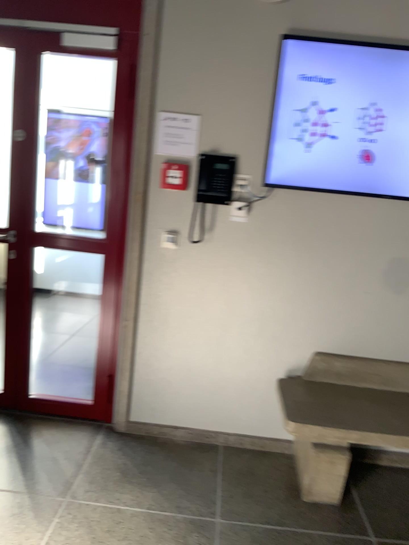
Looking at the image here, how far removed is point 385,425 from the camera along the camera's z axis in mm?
2115

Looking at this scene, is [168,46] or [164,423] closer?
[168,46]

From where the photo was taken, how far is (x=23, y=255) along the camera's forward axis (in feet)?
8.54

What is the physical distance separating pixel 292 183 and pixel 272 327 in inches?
31.3

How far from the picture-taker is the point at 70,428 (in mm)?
2650

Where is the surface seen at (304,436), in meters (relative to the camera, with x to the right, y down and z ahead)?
(0.45, 0.75, 2.09)

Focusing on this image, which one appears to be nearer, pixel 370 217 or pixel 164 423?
pixel 370 217

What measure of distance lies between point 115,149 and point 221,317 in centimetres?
109

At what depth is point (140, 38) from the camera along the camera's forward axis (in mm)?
2365

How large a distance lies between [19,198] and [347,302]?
74.5 inches

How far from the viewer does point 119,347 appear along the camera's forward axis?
2.60 metres

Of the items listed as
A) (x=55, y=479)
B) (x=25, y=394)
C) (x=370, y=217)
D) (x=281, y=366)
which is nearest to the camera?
(x=55, y=479)

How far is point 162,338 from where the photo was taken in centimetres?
260

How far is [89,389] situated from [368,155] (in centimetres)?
225

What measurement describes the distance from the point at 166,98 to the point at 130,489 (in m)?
1.95

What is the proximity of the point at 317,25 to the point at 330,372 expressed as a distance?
1.79 meters

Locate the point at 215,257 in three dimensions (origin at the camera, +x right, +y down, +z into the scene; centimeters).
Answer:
(5, -7, 250)

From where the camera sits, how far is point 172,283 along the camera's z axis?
254 cm

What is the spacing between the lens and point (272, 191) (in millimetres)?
2420

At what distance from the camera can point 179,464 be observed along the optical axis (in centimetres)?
241

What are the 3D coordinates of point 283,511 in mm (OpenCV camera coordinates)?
(363, 1119, 2135)

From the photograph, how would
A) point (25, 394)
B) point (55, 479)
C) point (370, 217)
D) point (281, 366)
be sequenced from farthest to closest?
point (25, 394) > point (281, 366) > point (370, 217) > point (55, 479)

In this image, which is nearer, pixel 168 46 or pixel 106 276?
pixel 168 46
